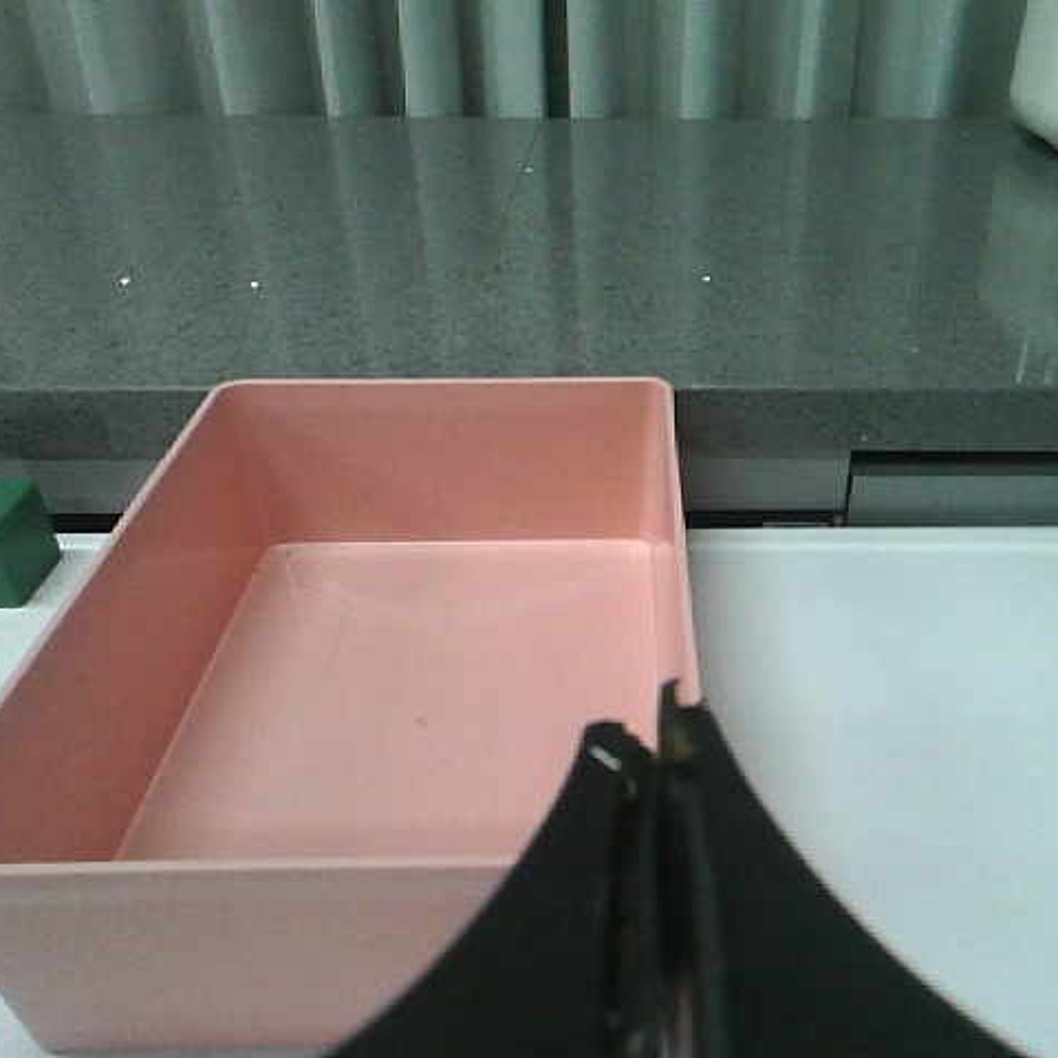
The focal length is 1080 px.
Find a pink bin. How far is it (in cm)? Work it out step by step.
Location: (283, 739)
Endpoints: (4, 992), (622, 379)
Span in pixels = sqrt((622 - 4)^2 + (992 - 379)^2) = 870 px
Physical span ≈ 36.7 cm
Distance from the camera = focal length * physical span / span in pixels = 1080 * 36.7 / 870 = 45.6 cm
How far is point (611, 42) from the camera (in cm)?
109.7
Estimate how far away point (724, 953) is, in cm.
7.2
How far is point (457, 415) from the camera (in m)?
0.575
